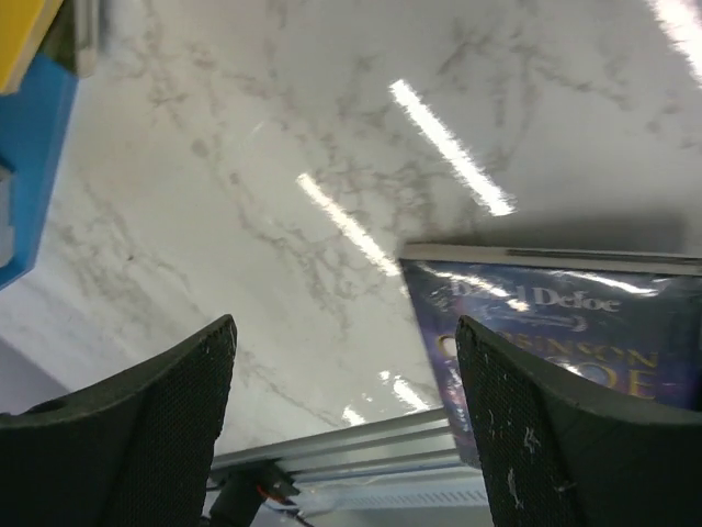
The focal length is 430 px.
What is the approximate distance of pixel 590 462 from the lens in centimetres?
6.6

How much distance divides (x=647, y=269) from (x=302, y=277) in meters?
0.22

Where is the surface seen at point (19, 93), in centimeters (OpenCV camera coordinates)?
(-24.1, -12.5, 31.0)

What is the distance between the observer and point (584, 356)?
230mm

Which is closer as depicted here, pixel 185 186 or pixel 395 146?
pixel 395 146

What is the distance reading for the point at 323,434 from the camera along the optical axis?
479mm

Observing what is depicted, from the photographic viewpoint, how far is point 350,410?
425 mm

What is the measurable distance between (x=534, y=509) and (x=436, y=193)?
18.3cm

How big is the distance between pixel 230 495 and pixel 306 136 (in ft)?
1.84

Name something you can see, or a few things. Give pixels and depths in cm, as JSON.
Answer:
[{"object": "blue-purple galaxy book", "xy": [570, 342], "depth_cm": 22.9}]

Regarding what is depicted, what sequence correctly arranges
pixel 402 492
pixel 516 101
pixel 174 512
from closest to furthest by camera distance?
pixel 174 512, pixel 516 101, pixel 402 492

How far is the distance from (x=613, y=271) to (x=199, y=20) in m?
0.25

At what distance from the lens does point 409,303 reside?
30.5cm

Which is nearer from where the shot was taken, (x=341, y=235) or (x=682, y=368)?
(x=682, y=368)

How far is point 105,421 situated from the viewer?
0.229 ft

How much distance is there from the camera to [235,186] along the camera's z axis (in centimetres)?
30.1

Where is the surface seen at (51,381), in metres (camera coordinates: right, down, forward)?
(-0.525, 0.206, 0.748)

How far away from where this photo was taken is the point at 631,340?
210mm
